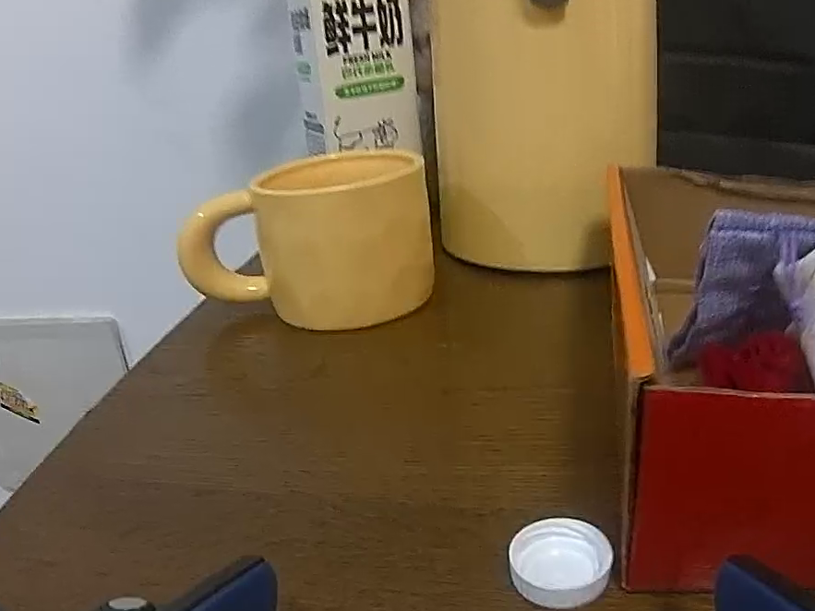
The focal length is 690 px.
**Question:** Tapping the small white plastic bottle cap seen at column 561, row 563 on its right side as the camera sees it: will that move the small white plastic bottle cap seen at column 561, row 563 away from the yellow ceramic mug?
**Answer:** No.

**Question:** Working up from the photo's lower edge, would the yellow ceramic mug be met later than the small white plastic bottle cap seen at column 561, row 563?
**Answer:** Yes.

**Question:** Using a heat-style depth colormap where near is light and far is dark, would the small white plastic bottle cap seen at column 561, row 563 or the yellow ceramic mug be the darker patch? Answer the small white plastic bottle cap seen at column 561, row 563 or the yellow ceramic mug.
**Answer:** The yellow ceramic mug.

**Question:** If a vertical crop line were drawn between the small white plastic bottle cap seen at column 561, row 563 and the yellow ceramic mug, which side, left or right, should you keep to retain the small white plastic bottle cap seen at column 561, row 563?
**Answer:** Right.

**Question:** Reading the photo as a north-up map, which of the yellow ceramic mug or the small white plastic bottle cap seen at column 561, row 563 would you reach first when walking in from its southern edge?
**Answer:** The small white plastic bottle cap.

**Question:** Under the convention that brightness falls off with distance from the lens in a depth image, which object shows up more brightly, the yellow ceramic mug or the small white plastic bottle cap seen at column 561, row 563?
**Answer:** The small white plastic bottle cap.

